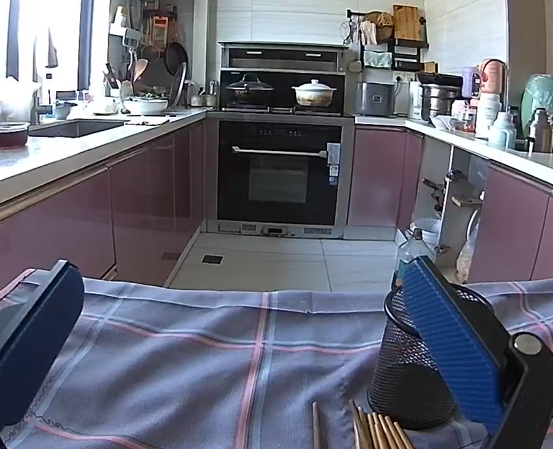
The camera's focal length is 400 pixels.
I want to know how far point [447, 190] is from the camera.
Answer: I'd say 177.3 centimeters.
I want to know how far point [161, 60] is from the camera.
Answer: I'd say 257.9 centimeters.
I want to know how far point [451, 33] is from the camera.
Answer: I'd say 218.6 centimeters.
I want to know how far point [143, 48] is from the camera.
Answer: I'd say 243.7 centimeters.
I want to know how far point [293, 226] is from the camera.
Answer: I'd say 260.6 centimeters.
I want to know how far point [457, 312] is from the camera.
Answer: I'd say 9.1 centimeters.
